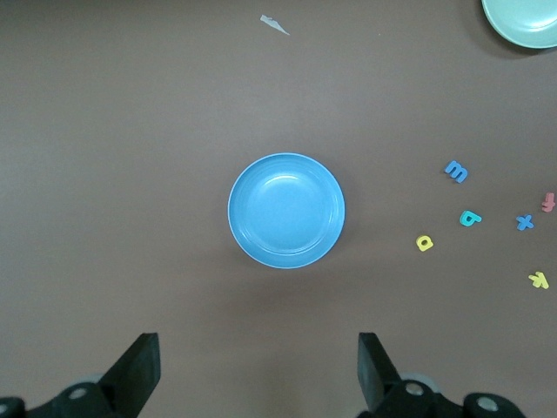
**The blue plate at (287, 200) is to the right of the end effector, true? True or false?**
True

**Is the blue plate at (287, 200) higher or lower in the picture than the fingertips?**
In the picture, the blue plate at (287, 200) appears higher than the fingertips.

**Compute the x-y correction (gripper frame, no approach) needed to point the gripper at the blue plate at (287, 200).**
To center the blue plate at (287, 200) on the tool axis, the gripper moves 0.021 metres right and 0.046 metres up.

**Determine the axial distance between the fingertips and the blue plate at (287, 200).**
Counting only the direction the gripper points, the blue plate at (287, 200) is ahead of the jaw tips by 0.428 metres.

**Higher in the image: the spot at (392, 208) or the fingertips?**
The spot at (392, 208) is higher in the image.

